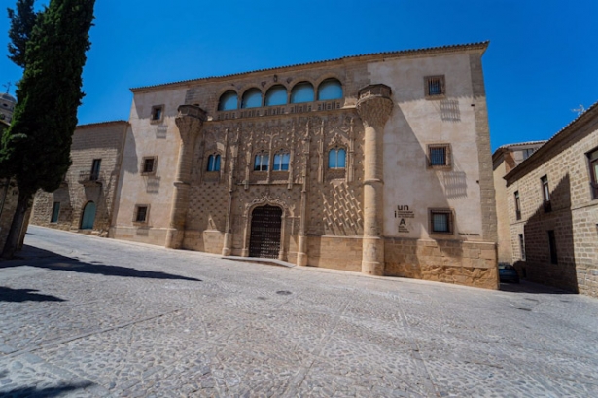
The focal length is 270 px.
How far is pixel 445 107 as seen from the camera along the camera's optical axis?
13.4m

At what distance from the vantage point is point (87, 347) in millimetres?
2938

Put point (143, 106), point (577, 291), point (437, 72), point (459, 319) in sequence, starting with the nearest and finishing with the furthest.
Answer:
1. point (459, 319)
2. point (577, 291)
3. point (437, 72)
4. point (143, 106)

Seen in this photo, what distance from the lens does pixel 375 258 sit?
1234 cm

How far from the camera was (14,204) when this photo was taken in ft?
29.5

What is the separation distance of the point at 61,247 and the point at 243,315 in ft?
37.4

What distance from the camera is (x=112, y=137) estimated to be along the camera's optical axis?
63.6ft

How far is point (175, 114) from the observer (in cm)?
1809

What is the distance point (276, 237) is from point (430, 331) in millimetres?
10770

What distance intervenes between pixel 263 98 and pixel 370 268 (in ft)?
38.4

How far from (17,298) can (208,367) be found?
162 inches

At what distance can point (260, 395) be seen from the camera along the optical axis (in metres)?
2.33

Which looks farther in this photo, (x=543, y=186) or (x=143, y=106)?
(x=143, y=106)

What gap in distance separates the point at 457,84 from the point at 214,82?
14455 millimetres

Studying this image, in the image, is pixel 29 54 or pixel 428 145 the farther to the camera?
pixel 428 145

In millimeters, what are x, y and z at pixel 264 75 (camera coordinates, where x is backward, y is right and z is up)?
(-16672, -2140, 7763)

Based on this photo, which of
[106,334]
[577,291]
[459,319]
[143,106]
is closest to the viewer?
[106,334]

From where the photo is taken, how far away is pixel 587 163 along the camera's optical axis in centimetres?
1077

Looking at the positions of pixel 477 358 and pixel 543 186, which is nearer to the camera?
pixel 477 358

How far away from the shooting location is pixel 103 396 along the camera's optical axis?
2.12m

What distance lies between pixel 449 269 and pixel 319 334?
1029 centimetres

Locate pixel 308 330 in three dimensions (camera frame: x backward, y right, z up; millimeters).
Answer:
(-4133, 152, -2046)

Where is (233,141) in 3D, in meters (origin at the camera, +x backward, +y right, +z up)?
(-16.34, -4.02, 3.54)
